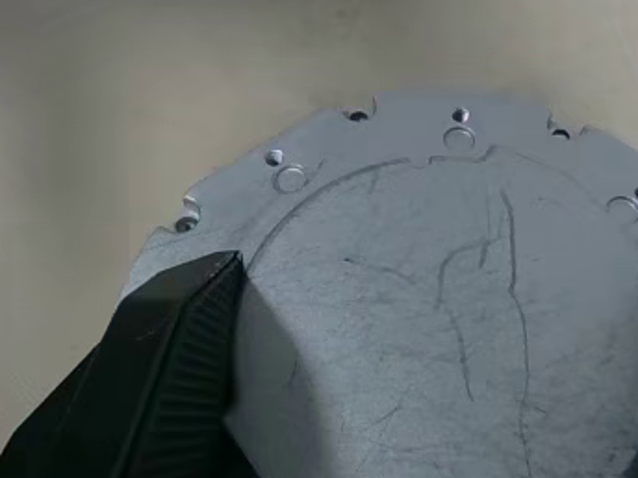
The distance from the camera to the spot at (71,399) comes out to 6.8 cm.
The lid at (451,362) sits 8.9 cm from the camera.
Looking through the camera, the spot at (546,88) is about 16.0 cm away.
